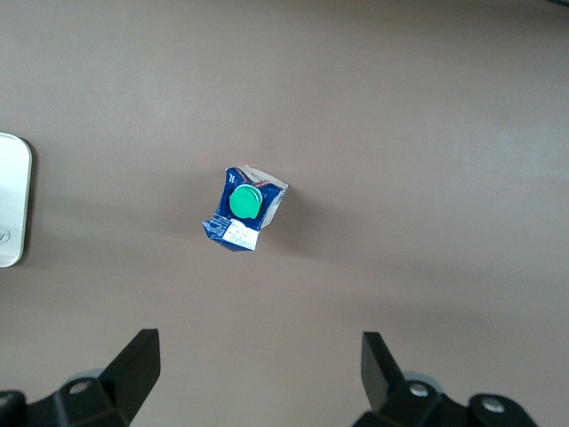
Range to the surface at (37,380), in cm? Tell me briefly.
The surface at (37,380) has a depth from the camera of 61.0 centimetres.
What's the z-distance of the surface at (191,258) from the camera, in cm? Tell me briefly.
Seen from the camera, the surface at (191,258) lies at a depth of 56.6 centimetres.
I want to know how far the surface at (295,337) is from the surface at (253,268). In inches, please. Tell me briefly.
The distance separating the surface at (295,337) and the surface at (253,268) is roughly 5.4 inches.
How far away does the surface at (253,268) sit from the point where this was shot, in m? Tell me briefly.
The surface at (253,268) lies at roughly 0.563 metres from the camera.
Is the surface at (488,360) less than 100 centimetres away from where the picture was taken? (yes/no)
Yes.
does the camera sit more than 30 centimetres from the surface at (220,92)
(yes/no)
Yes.
